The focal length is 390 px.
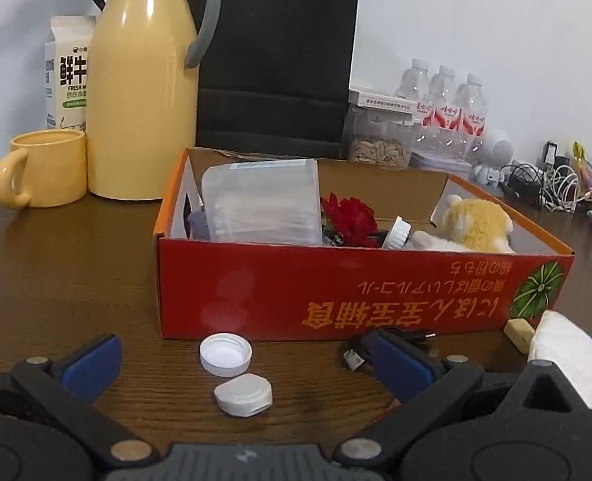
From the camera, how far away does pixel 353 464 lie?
5.8 cm

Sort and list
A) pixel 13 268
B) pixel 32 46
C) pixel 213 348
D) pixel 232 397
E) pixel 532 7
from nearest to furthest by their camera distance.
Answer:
1. pixel 232 397
2. pixel 213 348
3. pixel 13 268
4. pixel 32 46
5. pixel 532 7

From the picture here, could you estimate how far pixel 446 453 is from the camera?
0.189ft

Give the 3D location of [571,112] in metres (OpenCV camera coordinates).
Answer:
(0.711, -0.316, 0.776)

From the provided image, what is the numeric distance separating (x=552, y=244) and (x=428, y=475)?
0.330 meters

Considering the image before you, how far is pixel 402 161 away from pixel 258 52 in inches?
11.10

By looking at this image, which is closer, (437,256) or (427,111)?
(437,256)

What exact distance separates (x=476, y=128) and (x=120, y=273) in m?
0.682

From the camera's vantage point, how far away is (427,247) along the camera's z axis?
272mm

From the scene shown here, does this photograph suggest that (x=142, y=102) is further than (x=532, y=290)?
Yes

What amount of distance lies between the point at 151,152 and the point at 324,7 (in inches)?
13.25

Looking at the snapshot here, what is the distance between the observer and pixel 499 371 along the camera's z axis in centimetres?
24.3

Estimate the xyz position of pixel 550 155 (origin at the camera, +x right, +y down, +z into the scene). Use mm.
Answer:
(611, -196, 773)

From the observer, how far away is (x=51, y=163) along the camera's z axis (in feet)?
1.215

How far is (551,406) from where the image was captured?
7.7 centimetres

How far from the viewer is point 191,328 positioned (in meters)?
0.229

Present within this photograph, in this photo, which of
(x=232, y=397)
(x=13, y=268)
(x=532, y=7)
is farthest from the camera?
(x=532, y=7)

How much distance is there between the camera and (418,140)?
0.686m

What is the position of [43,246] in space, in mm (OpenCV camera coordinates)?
(-234, 6, 311)

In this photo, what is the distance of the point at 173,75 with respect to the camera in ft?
1.295

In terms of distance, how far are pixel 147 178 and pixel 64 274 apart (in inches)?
6.99

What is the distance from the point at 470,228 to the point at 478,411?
0.802 feet

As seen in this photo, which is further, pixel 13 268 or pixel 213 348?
pixel 13 268
